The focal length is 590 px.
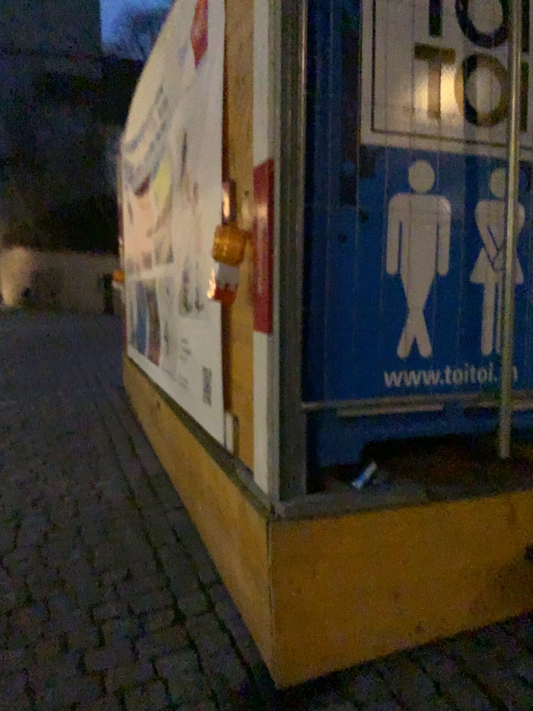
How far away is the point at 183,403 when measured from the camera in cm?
301

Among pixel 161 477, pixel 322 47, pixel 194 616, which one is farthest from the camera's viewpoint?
pixel 161 477

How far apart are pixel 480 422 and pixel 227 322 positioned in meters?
0.98

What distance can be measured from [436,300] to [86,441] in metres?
3.23

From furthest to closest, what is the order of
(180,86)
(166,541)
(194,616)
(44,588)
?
1. (180,86)
2. (166,541)
3. (44,588)
4. (194,616)

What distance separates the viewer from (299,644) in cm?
177

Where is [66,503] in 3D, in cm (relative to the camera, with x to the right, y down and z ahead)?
(-108, 84, 321)

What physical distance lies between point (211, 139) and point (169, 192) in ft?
3.11

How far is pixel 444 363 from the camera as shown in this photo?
6.67 feet

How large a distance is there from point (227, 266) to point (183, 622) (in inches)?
49.3

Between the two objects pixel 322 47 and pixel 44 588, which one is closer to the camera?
pixel 322 47

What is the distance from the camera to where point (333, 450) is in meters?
1.96

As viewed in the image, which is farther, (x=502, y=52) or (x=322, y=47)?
(x=502, y=52)

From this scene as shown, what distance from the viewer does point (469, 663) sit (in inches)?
71.3

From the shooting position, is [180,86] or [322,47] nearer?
[322,47]

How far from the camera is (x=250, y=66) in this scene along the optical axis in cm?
199

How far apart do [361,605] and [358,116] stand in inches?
59.2

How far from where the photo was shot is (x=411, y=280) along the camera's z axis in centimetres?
195

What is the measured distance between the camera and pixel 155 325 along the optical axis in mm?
3912

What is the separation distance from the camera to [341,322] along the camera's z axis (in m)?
1.88

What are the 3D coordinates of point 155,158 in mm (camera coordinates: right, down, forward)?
(-703, -1211, 3789)

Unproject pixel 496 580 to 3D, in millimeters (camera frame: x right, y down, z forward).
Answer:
(779, 783, 1992)

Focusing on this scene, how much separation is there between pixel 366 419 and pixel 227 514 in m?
0.62
